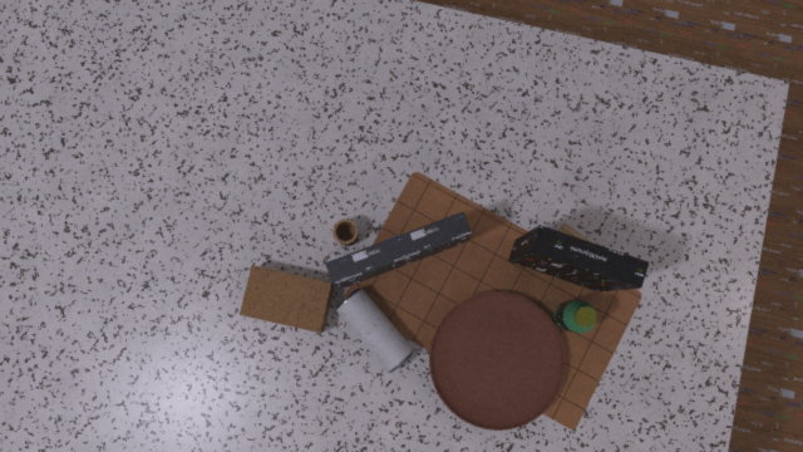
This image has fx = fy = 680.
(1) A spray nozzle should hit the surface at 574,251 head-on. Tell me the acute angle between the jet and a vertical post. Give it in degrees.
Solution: About 0°
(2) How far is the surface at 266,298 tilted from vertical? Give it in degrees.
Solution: About 90°
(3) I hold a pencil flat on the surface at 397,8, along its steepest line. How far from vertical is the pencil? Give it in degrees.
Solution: About 90°
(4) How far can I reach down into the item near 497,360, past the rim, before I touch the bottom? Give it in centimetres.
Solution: About 1.9 cm
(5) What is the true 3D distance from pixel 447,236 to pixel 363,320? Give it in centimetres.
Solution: About 20.0 cm
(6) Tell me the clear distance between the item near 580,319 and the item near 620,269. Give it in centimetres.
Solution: About 2.8 cm
